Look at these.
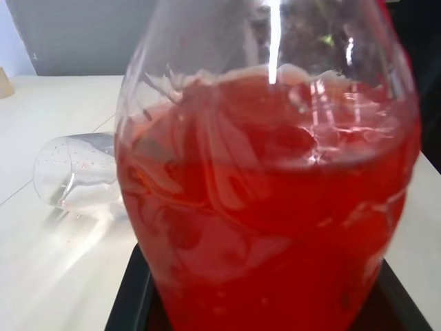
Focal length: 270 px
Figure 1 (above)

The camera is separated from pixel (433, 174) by 23.6 centimeters.
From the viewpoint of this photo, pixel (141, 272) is 6.6 centimeters away.
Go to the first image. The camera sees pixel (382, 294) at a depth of 6.4 centimeters.
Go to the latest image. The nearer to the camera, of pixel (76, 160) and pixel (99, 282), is pixel (99, 282).
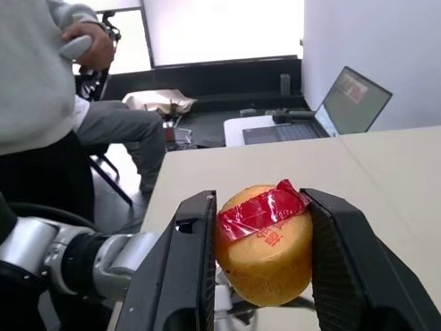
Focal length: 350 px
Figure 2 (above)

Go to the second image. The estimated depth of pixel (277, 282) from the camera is 8.5 centimeters.
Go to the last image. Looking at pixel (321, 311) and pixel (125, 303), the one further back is pixel (321, 311).
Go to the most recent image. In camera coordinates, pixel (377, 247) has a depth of 6.9 centimeters.
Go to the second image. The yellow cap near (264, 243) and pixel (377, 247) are 2.6 centimeters apart.
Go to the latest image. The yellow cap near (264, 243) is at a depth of 8.5 centimeters.
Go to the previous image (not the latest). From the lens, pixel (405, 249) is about 18.9 centimeters away.
